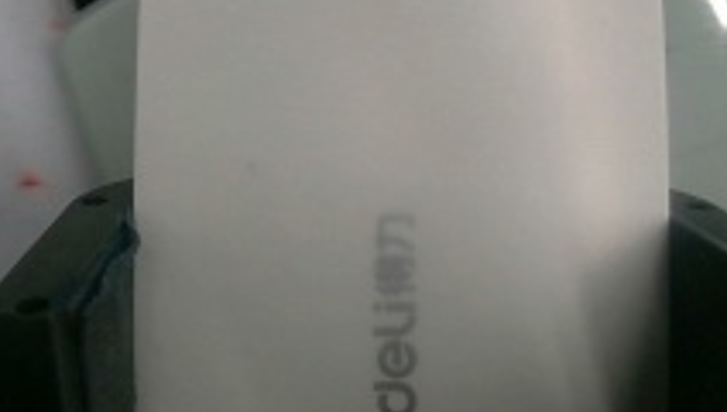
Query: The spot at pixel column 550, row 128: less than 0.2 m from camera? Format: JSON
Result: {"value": true}
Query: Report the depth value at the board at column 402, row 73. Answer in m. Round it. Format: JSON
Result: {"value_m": 0.09}
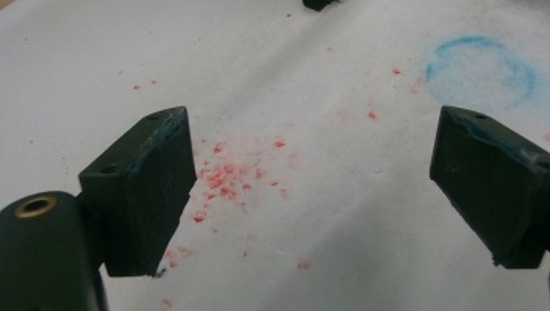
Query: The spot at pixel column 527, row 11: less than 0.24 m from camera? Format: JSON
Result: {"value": true}
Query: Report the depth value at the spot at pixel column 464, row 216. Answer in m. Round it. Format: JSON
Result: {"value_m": 0.09}
